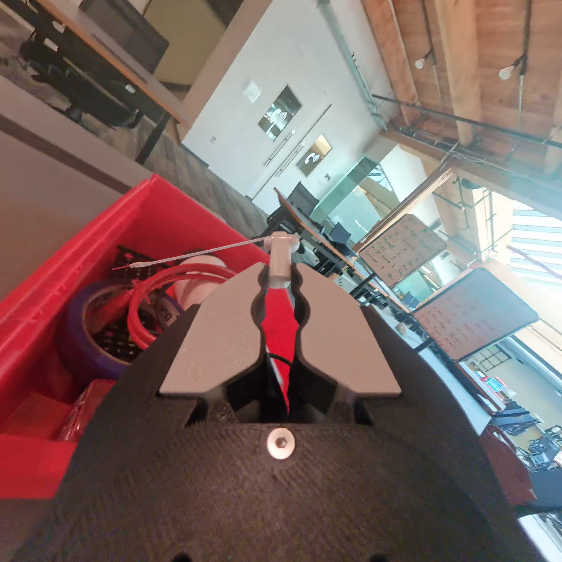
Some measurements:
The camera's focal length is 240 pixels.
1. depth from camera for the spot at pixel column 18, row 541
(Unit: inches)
4.6
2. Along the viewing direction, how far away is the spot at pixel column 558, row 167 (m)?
2.951
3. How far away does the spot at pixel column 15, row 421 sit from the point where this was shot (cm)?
13.3
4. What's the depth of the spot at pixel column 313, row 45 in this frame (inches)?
148.2
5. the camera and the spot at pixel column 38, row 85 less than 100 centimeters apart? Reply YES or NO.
NO
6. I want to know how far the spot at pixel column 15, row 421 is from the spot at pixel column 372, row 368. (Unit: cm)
19.5
